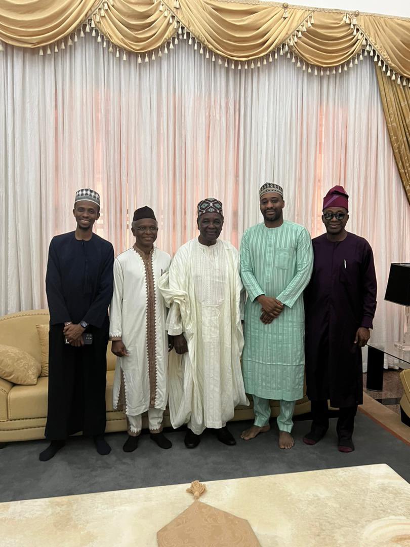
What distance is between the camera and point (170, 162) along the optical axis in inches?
154

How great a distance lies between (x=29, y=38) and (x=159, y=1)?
1080 millimetres

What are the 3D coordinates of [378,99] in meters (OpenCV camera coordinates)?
(1.70, -1.70, 4.30)

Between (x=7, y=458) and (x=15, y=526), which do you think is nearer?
(x=15, y=526)

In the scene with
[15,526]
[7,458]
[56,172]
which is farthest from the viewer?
[56,172]

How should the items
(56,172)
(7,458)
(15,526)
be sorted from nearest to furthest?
(15,526) < (7,458) < (56,172)

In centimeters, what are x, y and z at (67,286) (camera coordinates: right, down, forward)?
(-84, 8, 267)

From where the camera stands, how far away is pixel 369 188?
438 centimetres

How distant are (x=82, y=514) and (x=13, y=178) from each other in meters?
2.94

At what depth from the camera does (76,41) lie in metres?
3.61

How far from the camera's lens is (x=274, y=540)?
139 centimetres

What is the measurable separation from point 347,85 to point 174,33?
1.73 meters

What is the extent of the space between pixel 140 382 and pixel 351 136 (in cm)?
312

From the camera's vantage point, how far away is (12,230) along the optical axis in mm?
3674

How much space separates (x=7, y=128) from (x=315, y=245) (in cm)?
264

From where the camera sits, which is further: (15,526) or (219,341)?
(219,341)

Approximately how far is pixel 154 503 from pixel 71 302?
56.4 inches

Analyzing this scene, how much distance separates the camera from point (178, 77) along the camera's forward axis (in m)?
3.88

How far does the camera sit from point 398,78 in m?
4.23

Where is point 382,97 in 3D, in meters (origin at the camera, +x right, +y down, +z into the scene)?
(1.71, -1.69, 4.23)

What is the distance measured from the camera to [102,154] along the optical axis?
3.81 m

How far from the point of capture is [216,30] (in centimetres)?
371

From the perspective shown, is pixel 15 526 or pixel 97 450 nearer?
pixel 15 526
